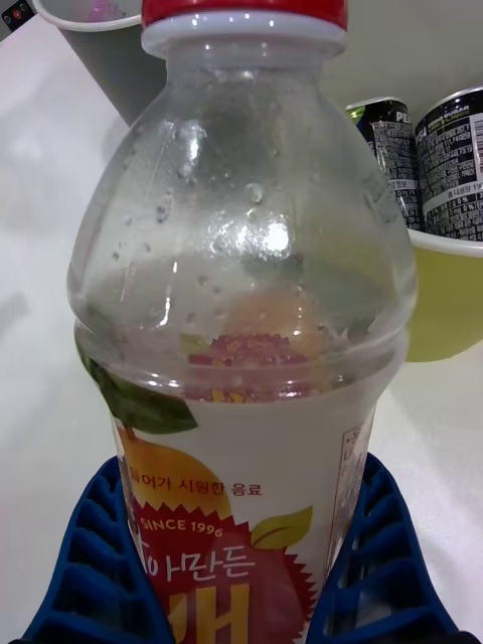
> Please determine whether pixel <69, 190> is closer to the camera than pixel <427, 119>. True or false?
False.
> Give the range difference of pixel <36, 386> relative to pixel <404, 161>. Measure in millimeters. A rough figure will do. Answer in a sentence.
The gap is 199 mm.
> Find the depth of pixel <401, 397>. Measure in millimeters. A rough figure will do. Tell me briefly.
Somewhere near 348 mm.
